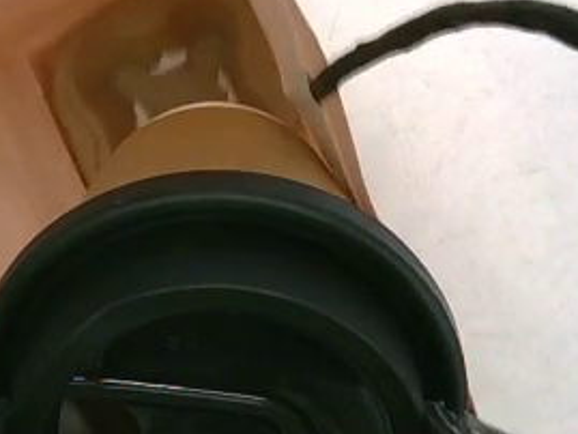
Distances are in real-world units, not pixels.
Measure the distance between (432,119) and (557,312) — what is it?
0.137 m

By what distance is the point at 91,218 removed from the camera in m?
0.134

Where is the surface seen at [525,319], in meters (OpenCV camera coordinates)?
(0.138, 0.061, 0.508)

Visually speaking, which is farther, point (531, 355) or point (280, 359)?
point (531, 355)

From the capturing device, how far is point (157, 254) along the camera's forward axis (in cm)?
13.1

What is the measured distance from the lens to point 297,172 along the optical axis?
175 mm

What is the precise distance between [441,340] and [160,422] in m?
0.048

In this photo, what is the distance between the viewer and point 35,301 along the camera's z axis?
0.138 metres

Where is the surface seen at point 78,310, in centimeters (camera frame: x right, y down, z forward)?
(-3.3, 1.5, 12.9)

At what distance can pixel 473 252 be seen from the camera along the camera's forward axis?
0.502 metres

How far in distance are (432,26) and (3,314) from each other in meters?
0.403

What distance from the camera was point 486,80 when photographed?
20.11 inches

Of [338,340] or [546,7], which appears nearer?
[338,340]

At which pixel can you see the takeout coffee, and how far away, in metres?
(220, 394), 0.134 metres

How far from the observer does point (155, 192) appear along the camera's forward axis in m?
0.135

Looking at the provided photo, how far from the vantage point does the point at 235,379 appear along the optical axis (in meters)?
0.134
